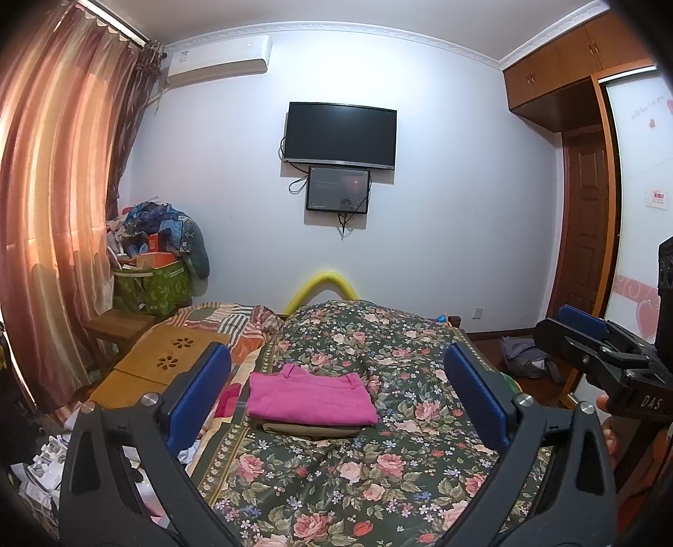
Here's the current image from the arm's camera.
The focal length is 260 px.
the depth at the spot at pixel column 534, row 325? Write numbers in words.

two hundred centimetres

what is distance of the spot at pixel column 538, row 136 to the camera
Write numbers in words.

one hundred fifty-nine centimetres

If I'm looking through this camera, how far away is the spot at pixel column 279, row 168? Write numbers in words.

one hundred sixty-one centimetres

The spot at pixel column 237, row 137 is how far from the camera? Write numbers in words.

one hundred fifty-three centimetres

Need depth of the spot at pixel column 341, row 110 from the camera. Write numbers in words.

one hundred forty-seven centimetres

